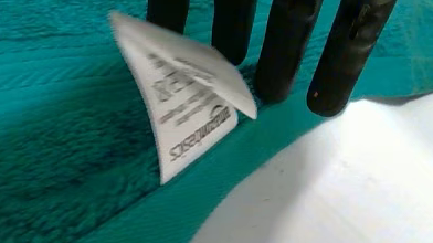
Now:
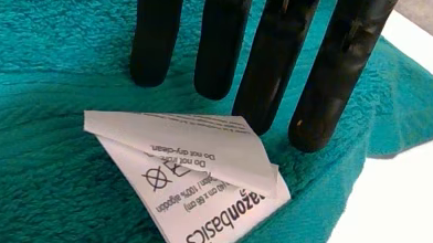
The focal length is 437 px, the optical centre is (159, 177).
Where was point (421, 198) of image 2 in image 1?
[423, 148]
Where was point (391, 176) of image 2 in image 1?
[394, 126]
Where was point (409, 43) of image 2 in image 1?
out of view
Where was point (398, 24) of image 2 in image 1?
out of view
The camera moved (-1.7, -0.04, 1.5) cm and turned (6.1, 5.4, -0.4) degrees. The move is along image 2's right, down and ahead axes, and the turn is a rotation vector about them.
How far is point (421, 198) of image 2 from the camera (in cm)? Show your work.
In image 1: (423, 148)
Lens distortion: small
Corrected for the turn = (423, 148) rotated by (-6.1, -5.4, 0.4) degrees = (369, 197)
Parallax in x = 369 − 421 = -52 px
Pixels from centre = 369 − 159 = 210 px
Depth = (focal length × move right − pixels from centre × move ahead) / parallax = (437 × (-1.7) − 210 × 1.5) / (-52) = (-742.9 − 315) / (-52) = -1057.9 / (-52) = 20.3 cm
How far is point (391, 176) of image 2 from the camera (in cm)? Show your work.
In image 1: (394, 126)
Lens distortion: small
Corrected for the turn = (394, 126) rotated by (-6.1, -5.4, 0.4) degrees = (342, 175)
Parallax in x = 342 − 391 = -49 px
Pixels from centre = 342 − 159 = 183 px
Depth = (focal length × move right − pixels from centre × move ahead) / parallax = (437 × (-1.7) − 183 × 1.5) / (-49) = (-742.9 − 274.5) / (-49) = -1017.4 / (-49) = 20.8 cm
